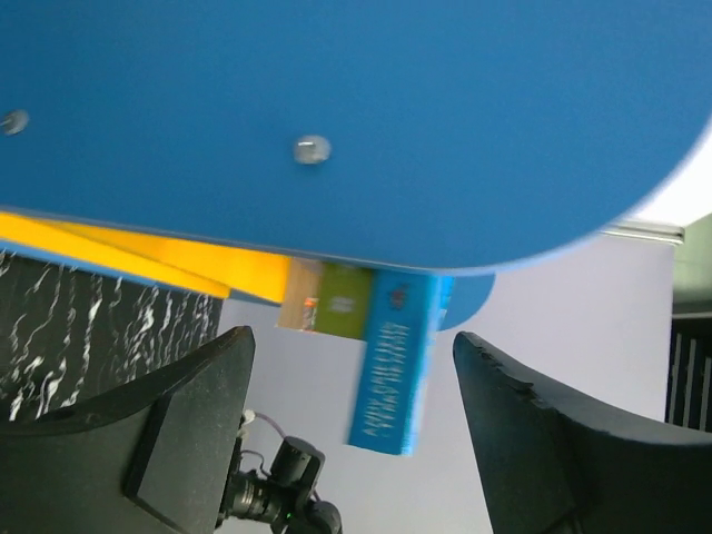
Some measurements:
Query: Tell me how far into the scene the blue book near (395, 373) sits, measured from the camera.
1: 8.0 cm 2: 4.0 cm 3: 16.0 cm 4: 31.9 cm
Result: 3
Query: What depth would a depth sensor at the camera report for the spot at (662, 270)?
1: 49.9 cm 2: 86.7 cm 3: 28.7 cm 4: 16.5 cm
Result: 2
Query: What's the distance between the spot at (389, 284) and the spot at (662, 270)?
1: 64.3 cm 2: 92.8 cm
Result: 2
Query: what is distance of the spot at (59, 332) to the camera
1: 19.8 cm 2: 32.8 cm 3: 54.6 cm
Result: 3
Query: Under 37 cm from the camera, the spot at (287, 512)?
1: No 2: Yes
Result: 1
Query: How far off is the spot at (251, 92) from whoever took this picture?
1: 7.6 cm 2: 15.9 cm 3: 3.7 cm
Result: 2
